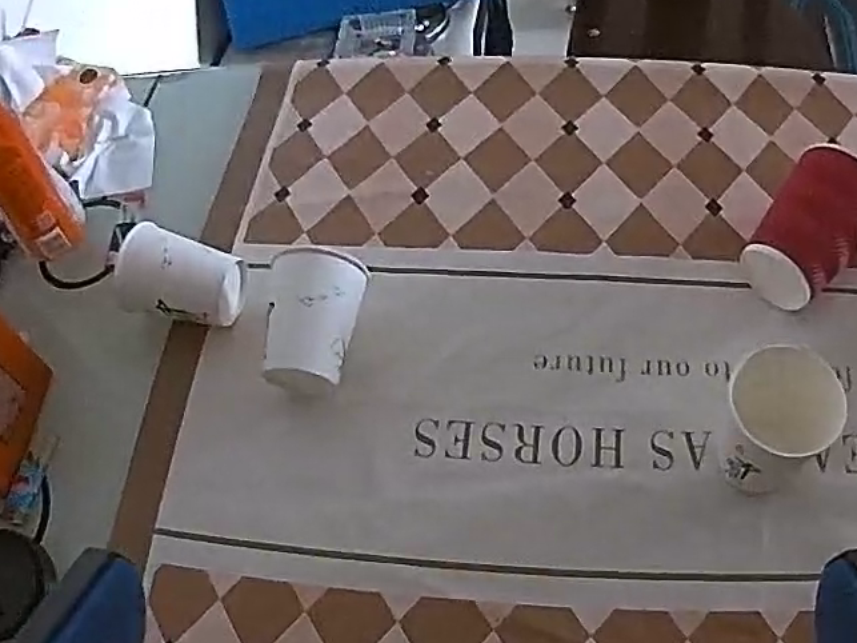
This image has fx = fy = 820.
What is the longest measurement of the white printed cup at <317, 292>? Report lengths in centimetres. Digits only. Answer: 10.2
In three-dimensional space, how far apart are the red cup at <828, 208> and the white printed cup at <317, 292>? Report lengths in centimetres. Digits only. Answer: 37.0
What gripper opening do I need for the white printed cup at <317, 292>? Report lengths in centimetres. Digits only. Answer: 6.2
